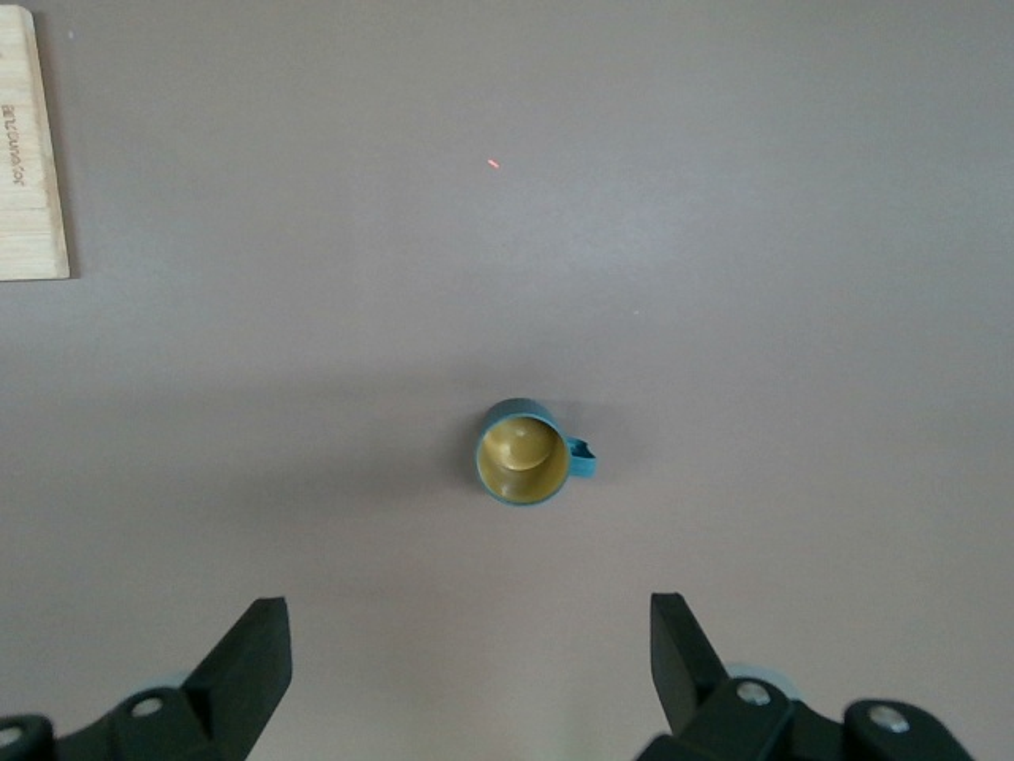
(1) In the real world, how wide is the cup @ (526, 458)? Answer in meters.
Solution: 0.09 m, roughly.
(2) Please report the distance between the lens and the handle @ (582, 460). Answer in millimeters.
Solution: Somewhere near 532 mm.
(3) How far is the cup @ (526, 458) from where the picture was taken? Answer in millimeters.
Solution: It's about 610 mm away.
